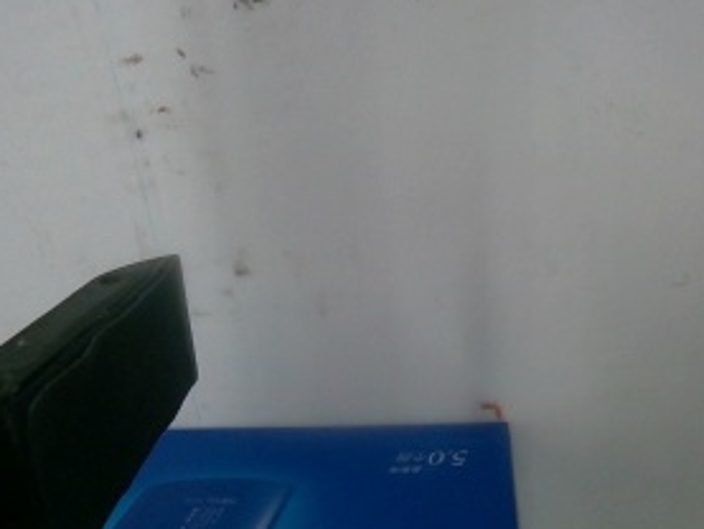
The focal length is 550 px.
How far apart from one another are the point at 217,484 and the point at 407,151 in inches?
6.49

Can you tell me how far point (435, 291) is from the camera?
0.25m

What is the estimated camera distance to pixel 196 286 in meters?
0.28

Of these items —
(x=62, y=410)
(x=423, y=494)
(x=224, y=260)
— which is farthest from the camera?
(x=224, y=260)

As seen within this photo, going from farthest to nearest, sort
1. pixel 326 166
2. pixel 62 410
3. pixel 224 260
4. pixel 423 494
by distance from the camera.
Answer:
pixel 224 260 > pixel 326 166 > pixel 423 494 > pixel 62 410

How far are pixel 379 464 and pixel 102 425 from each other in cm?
18.6

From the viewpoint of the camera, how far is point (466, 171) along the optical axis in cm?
23.2

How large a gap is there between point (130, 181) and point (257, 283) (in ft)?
0.25

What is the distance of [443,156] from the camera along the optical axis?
0.23 m

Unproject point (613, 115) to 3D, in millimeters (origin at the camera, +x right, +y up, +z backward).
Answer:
(106, 60, -213)

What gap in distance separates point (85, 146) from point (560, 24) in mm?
216

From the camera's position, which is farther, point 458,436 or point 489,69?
point 458,436

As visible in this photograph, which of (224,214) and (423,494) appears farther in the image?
(224,214)

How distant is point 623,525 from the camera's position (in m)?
0.26

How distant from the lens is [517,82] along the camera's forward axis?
0.714 feet

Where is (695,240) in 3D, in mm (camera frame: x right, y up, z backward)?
(145, 10, -219)

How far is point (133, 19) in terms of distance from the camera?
0.24 metres

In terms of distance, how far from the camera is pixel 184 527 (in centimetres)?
22.1

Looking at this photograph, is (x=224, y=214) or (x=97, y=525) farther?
(x=224, y=214)

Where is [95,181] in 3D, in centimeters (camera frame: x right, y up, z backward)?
(-11.9, 3.9, -27.0)

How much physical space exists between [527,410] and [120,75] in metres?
0.24

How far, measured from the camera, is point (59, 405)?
0.07m

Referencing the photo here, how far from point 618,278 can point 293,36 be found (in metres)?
0.17
